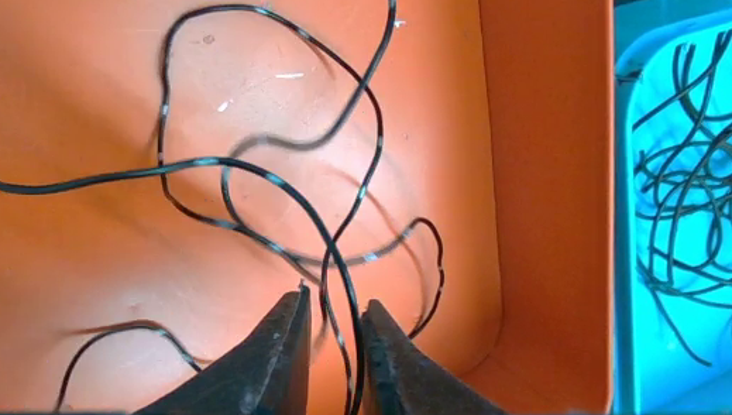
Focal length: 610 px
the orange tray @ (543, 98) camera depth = 18cm
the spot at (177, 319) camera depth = 18cm
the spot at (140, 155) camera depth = 17cm
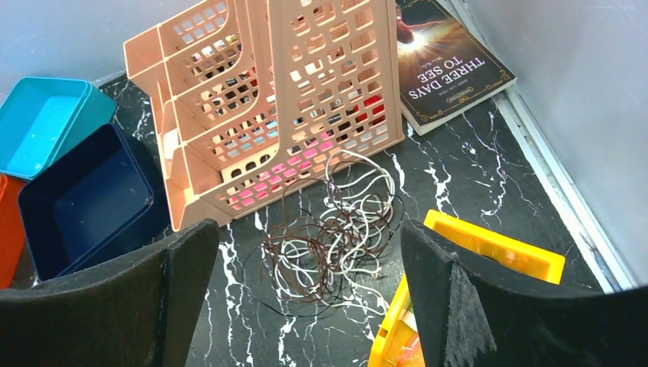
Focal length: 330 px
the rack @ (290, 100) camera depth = 30cm
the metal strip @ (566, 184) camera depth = 38cm
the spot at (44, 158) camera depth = 60cm
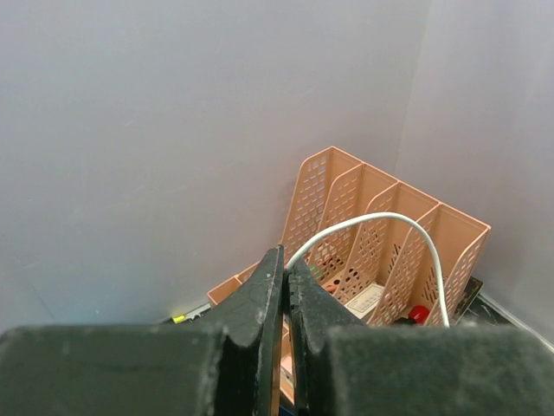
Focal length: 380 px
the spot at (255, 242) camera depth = 80cm
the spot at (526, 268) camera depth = 70cm
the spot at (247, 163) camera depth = 68cm
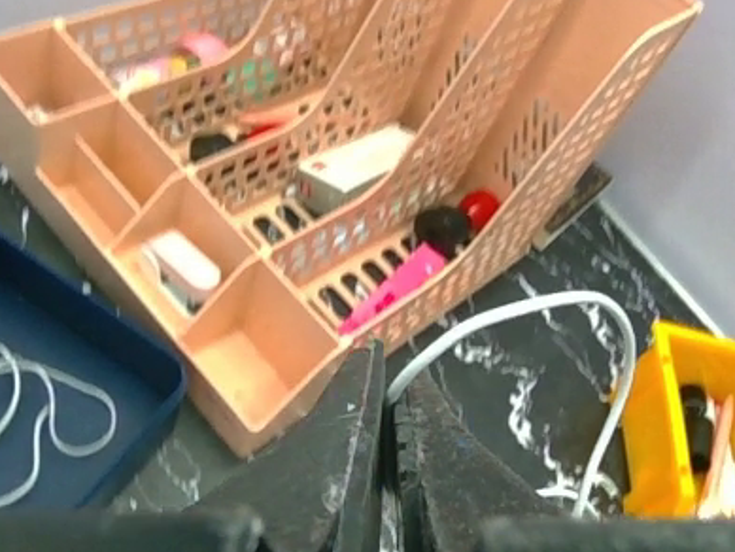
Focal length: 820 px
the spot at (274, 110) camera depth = 73cm
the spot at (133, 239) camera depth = 56cm
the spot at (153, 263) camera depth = 55cm
